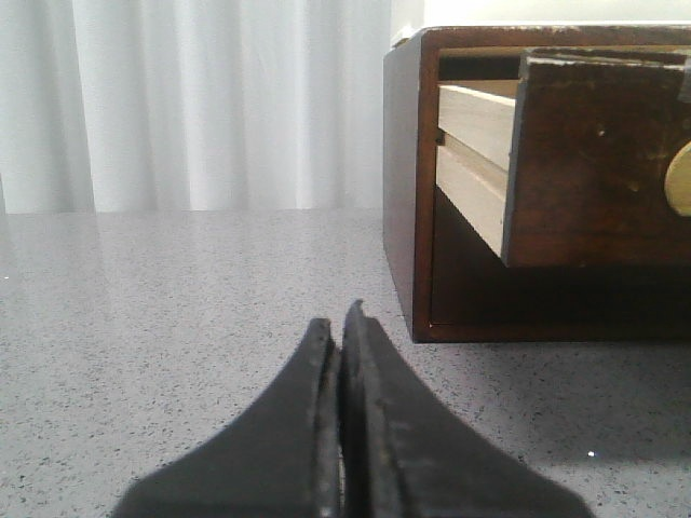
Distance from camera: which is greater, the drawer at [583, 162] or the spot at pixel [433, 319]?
The spot at pixel [433, 319] is the farther one.
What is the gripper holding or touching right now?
It doesn't appear to be holding or touching any object.
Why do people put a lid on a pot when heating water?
A lid keeps heat and steam in, so the water boils sooner.
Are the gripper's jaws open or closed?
They look closed.
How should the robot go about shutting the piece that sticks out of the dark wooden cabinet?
Push gently on the middle of its front so it slides straight in without tipping the cabinet.
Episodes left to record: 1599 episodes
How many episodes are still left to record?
1599 episodes
